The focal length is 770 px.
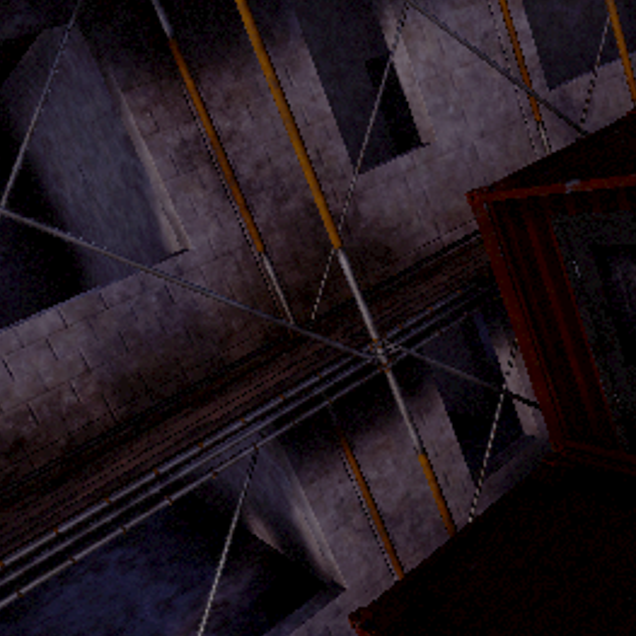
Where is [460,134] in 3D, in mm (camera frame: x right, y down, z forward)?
(1720, -2173, 8897)

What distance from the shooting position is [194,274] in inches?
297

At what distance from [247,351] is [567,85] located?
215 inches

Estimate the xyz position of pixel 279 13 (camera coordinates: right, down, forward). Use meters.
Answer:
(-0.33, -3.05, 7.80)

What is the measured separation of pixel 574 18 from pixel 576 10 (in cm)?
19

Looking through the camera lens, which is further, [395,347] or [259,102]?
[259,102]

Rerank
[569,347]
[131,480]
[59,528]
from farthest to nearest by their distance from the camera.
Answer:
[569,347] > [131,480] > [59,528]

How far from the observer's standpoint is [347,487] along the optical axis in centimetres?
844

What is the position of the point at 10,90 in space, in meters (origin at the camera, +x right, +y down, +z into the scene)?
(-4.41, -3.39, 12.27)

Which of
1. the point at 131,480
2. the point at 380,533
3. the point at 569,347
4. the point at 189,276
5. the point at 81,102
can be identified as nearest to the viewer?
the point at 131,480

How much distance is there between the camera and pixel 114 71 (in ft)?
23.4

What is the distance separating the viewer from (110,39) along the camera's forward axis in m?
7.10

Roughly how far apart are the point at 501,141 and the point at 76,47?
193 inches

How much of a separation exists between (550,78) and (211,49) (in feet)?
44.5

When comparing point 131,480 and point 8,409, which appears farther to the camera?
point 8,409

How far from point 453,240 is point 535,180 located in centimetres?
273

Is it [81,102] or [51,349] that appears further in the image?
[81,102]

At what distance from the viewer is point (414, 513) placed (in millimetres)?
8861

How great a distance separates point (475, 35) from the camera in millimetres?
8924

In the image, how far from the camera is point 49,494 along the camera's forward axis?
20.7 ft

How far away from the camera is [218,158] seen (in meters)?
7.36

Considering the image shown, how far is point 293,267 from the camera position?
8.01m

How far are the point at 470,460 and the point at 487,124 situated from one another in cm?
547
